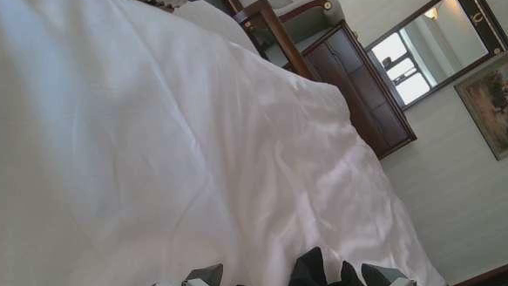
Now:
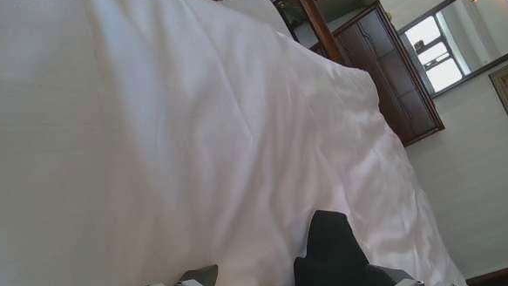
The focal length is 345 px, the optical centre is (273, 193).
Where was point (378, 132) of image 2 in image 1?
[349, 143]
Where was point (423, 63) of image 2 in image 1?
[392, 78]
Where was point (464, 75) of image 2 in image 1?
[431, 87]
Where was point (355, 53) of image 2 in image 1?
[326, 71]
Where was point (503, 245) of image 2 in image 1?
[483, 249]
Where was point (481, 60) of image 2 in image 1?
[446, 73]
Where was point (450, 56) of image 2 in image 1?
[417, 70]
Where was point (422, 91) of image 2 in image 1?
[392, 104]
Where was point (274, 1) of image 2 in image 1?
[241, 22]
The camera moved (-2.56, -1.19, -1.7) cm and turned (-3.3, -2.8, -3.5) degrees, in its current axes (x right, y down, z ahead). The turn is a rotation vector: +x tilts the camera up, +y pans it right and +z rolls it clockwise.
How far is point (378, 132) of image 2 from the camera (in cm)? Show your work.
Same point in image 1: (349, 143)
Lens distortion: small
With the camera's turn undone = (349, 143) rotated by (3.3, 2.8, 3.5) degrees = (371, 127)
Parallax in x = 371 − 378 = -7 px, too small to triangulate
Depth ≈ 106.2 cm
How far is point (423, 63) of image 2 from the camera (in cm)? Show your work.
Same point in image 1: (392, 78)
Lens distortion: small
With the camera's turn undone = (392, 78) rotated by (3.3, 2.8, 3.5) degrees = (422, 61)
Parallax in y = 61 − 63 = -2 px, too small to triangulate
Depth ≈ 303.0 cm
